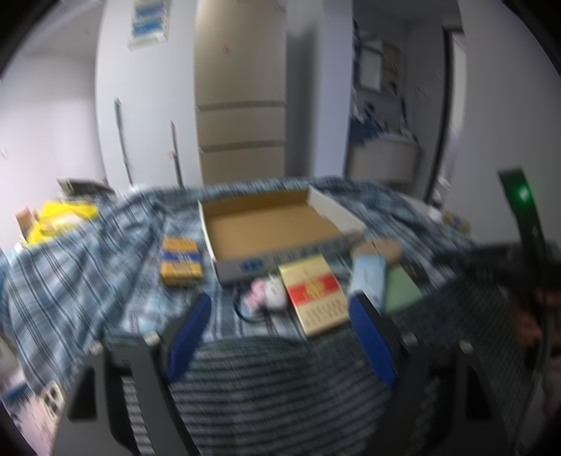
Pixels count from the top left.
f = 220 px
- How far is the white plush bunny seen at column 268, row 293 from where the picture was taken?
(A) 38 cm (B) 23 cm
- (B)
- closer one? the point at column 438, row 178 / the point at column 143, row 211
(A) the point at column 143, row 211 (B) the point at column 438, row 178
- (A)
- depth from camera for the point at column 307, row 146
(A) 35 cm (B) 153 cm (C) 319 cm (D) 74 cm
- (B)
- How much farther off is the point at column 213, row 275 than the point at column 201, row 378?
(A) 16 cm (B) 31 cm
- (A)
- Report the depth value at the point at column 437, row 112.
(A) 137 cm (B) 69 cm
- (A)
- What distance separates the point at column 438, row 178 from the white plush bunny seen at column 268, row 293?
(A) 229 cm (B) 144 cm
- (A)
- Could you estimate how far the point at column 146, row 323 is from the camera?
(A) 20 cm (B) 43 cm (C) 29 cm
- (A)
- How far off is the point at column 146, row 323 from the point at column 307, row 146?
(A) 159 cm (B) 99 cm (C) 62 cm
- (A)
